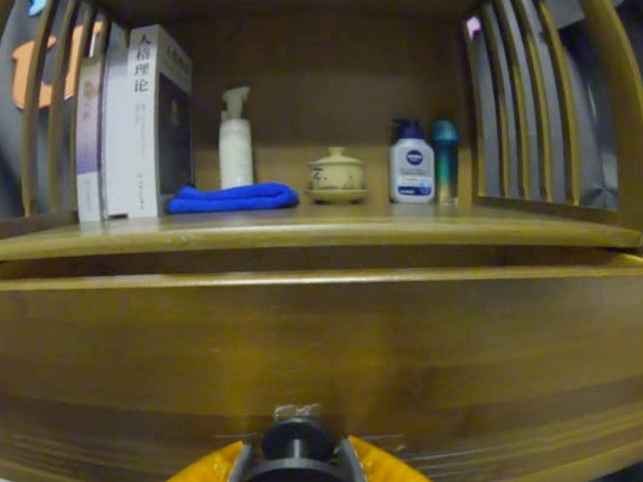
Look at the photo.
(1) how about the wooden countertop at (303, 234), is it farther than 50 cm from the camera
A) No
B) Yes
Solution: A
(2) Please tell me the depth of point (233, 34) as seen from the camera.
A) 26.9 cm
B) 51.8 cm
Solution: B
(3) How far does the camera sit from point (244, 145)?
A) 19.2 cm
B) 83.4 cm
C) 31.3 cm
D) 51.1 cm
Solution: D
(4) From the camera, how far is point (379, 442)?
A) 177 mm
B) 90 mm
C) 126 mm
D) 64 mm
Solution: C
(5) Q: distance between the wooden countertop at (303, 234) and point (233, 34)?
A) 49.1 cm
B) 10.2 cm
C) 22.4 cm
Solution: A
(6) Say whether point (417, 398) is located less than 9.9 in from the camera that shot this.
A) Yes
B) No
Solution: A
